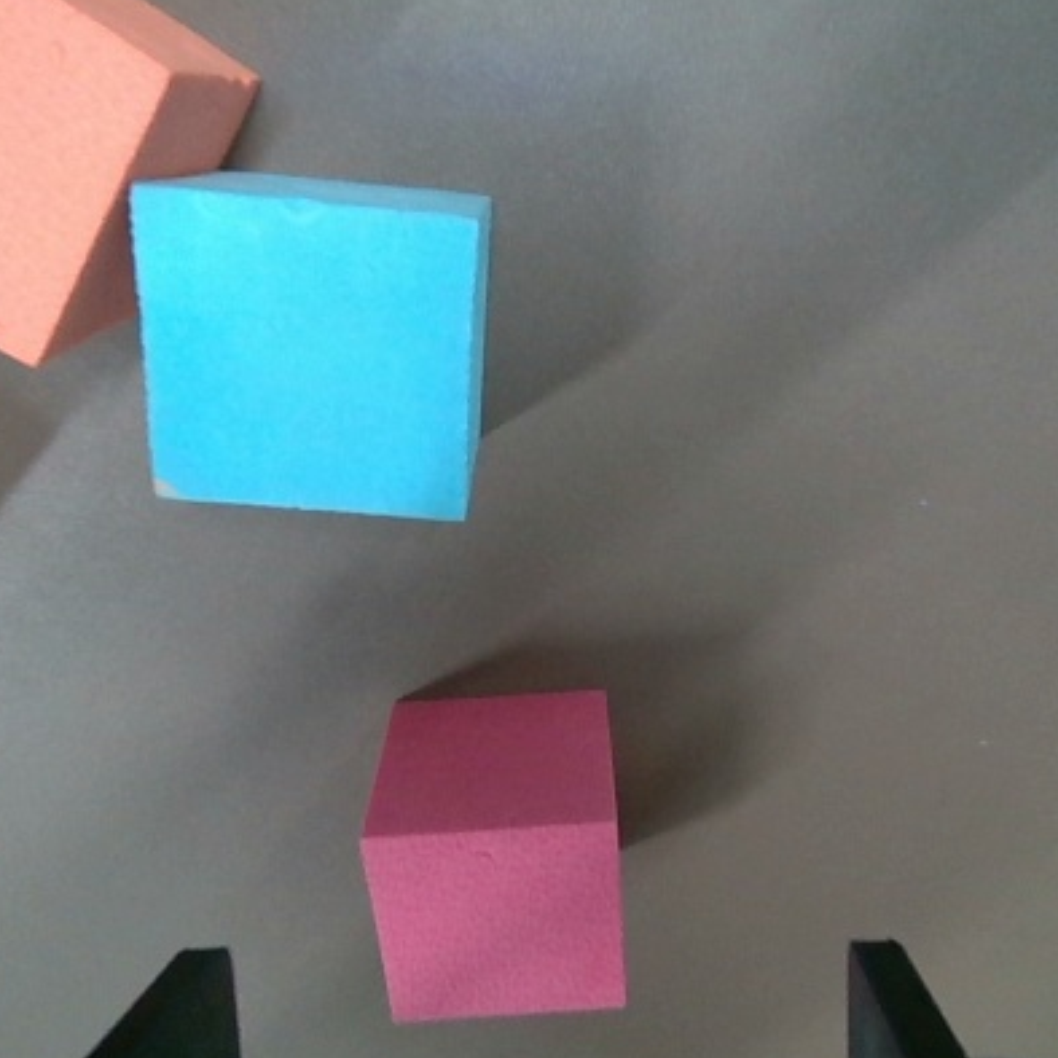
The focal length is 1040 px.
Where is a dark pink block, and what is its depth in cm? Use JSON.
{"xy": [490, 836], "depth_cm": 24.1}
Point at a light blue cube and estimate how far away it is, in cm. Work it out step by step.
Pixel: (312, 307)
Opposite edges: (143, 335), (481, 354)
Apparent size = √((481 − 143)² + (354 − 335)²) = 339 px
Real size ≈ 6.2 cm
Depth = focal length × real size / apparent size = 1040 × 6.2 / 339 = 19.0 cm
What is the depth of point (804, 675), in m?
0.292
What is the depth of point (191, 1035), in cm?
13.2
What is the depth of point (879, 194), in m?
0.239
